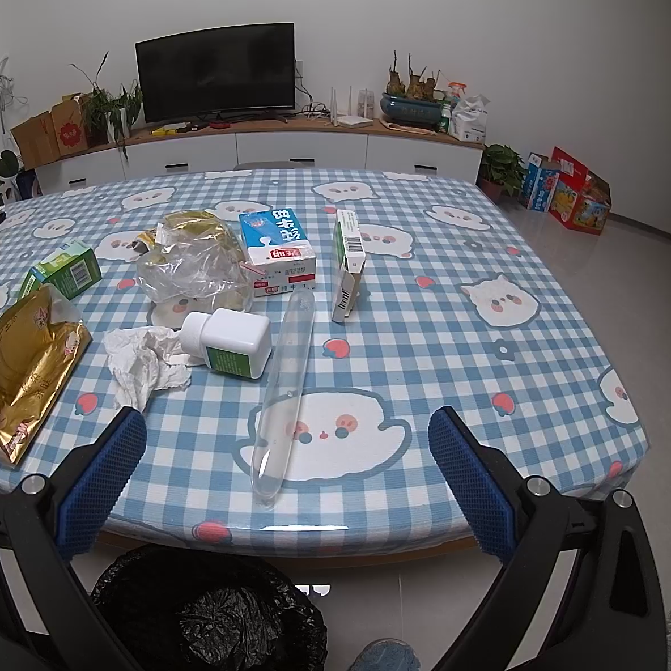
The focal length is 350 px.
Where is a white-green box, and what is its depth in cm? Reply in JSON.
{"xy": [348, 263], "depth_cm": 30.0}
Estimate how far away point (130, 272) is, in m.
0.394
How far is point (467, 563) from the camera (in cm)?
49.2
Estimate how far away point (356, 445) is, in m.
0.237
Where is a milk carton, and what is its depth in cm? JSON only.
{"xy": [280, 252], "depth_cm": 34.2}
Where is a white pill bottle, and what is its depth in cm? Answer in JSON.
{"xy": [229, 343], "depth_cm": 26.0}
